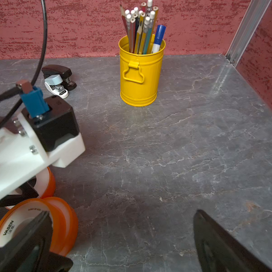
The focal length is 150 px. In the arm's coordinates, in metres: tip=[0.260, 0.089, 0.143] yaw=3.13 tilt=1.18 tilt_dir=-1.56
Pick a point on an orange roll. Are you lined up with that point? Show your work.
Orange roll: pixel (60, 223)
Spot straight below the gripper: (127, 249)
Gap right in the picture: about -0.076 m
Gap up in the picture: about 0.018 m
Picture right, in the arm's axes = (cos(yaw), sin(yaw)) = (cos(3.13), sin(3.13)) = (-1.000, 0.012)
Picture up, in the arm's axes = (-sin(yaw), cos(yaw)) = (-0.012, -1.000)
Move = gap right * picture right + gap up * picture up = -0.076 * (-1.000, 0.012) + 0.018 * (-0.012, -1.000) = (0.076, -0.019) m
Target = tip + move = (0.260, 0.089) + (0.076, -0.019) = (0.336, 0.070) m
Distance to move = sqrt(0.076^2 + (-0.019)^2) = 0.078 m
Lined up (within 0.02 m)? 0.078 >= 0.02, so no
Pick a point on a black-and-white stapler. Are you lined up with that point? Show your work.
Black-and-white stapler: pixel (58, 80)
Spot straight below the gripper: (127, 249)
Gap right in the picture: about -0.150 m
Gap up in the picture: about 0.294 m
Picture right, in the arm's axes = (cos(yaw), sin(yaw)) = (cos(3.13), sin(3.13)) = (-1.000, 0.012)
Picture up, in the arm's axes = (-sin(yaw), cos(yaw)) = (-0.012, -1.000)
Move = gap right * picture right + gap up * picture up = -0.150 * (-1.000, 0.012) + 0.294 * (-0.012, -1.000) = (0.146, -0.296) m
Target = tip + move = (0.260, 0.089) + (0.146, -0.296) = (0.406, -0.207) m
Distance to move = sqrt(0.146^2 + (-0.296)^2) = 0.330 m
Lined up (within 0.02 m)? 0.330 >= 0.02, so no
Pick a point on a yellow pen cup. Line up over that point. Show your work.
Yellow pen cup: pixel (140, 70)
Spot straight below the gripper: (127, 249)
Gap right in the picture: about 0.034 m
Gap up in the picture: about 0.250 m
Picture right, in the arm's axes = (cos(yaw), sin(yaw)) = (cos(3.13), sin(3.13)) = (-1.000, 0.012)
Picture up, in the arm's axes = (-sin(yaw), cos(yaw)) = (-0.012, -1.000)
Move = gap right * picture right + gap up * picture up = 0.034 * (-1.000, 0.012) + 0.250 * (-0.012, -1.000) = (-0.037, -0.250) m
Target = tip + move = (0.260, 0.089) + (-0.037, -0.250) = (0.223, -0.161) m
Distance to move = sqrt((-0.037)^2 + (-0.250)^2) = 0.253 m
Lined up already (within 0.02 m)? 0.253 >= 0.02, so no
